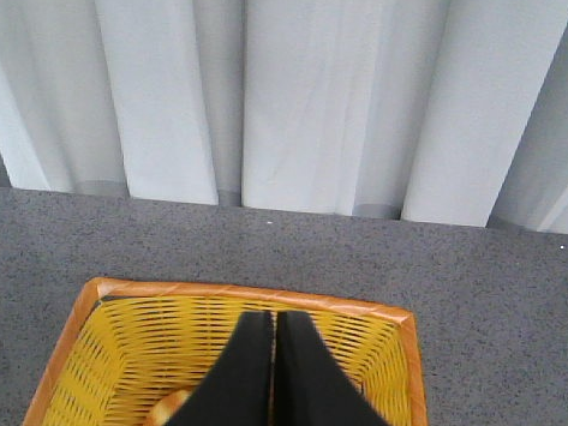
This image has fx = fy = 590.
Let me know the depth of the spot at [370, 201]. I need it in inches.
Estimated at 27.4 inches.

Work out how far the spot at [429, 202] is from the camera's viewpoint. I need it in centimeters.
That's 65.0 centimeters.

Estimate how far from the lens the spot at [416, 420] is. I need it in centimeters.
I'd estimate 44.6 centimeters.

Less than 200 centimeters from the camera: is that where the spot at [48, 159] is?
Yes.

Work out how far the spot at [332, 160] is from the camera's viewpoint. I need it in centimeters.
Approximately 61.3 centimeters.

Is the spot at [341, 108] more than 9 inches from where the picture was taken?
Yes.

